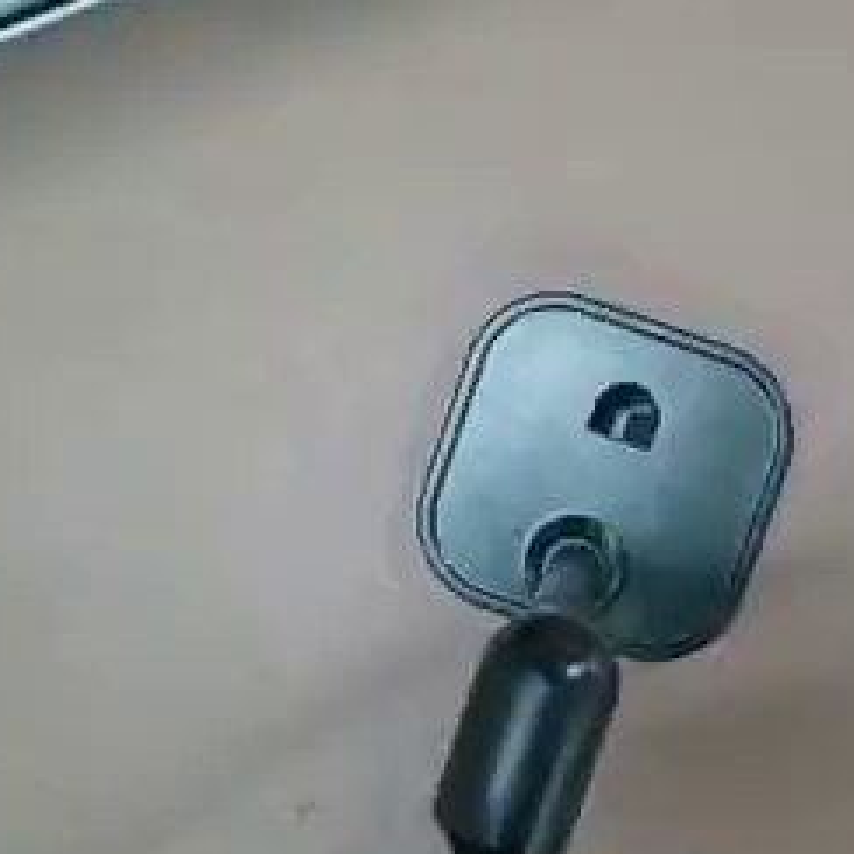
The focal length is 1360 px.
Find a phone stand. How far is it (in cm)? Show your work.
Location: (610, 463)
Opposite edges: (444, 420), (766, 530)
Span in the image = sqrt((766 - 444)**2 + (530 - 420)**2) = 340 px
Real span ~ 12.6 cm
Depth = focal length * real span / span in the image = 1360 * 12.6 / 340 = 50.4 cm
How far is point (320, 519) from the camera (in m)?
0.520
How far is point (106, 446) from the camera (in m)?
0.520
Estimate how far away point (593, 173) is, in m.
0.518
